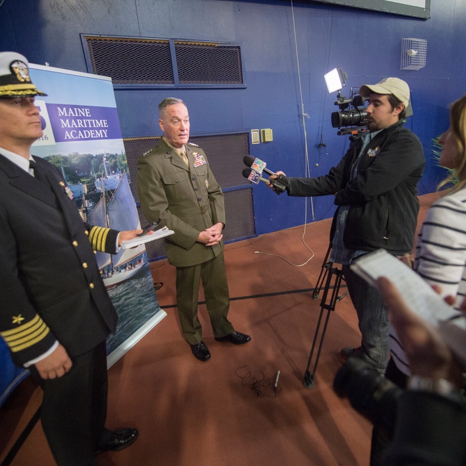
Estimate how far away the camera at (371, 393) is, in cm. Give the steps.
Endpoints: (336, 373), (396, 419)
True span: about 16.5 cm
Apparent span = sqrt((396 - 336)^2 + (419 - 373)^2) = 76 px
Focal length: about 290 px
Depth = focal length * true span / apparent span = 290 * 16.5 / 76 = 63.0 cm
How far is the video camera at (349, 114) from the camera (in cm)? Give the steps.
Endpoints: (352, 90), (352, 138)
True span: about 33.1 cm
Apparent span = 138 - 90 = 48 px
Depth = focal length * true span / apparent span = 290 * 33.1 / 48 = 200.0 cm
